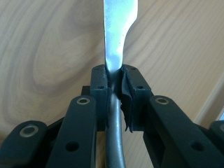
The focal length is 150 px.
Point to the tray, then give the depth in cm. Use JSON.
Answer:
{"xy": [24, 52], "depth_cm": 10.4}

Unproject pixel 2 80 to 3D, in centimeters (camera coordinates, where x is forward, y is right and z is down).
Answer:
(10.0, -7.6, -0.3)

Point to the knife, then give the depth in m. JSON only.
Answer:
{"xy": [115, 39], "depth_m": 0.091}

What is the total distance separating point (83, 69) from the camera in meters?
0.116

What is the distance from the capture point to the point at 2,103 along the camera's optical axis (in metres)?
0.101

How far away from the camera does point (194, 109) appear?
0.148 meters

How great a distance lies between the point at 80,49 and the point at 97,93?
5.2cm

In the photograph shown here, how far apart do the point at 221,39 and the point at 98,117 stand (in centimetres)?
14.8

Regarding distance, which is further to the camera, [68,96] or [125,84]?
[68,96]

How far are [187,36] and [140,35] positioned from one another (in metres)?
0.048

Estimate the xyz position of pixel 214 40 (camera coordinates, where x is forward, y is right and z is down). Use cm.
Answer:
(15.2, 9.9, -4.2)

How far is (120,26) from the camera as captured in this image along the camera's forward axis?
88 mm

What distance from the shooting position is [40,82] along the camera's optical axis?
10.8 centimetres

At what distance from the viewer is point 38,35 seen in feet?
0.349

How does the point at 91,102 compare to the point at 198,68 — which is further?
the point at 198,68

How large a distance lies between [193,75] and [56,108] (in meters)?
0.125

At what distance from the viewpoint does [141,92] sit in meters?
0.078

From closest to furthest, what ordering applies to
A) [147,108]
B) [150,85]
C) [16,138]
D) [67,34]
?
[16,138] → [147,108] → [67,34] → [150,85]

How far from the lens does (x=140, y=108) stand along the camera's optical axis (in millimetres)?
80
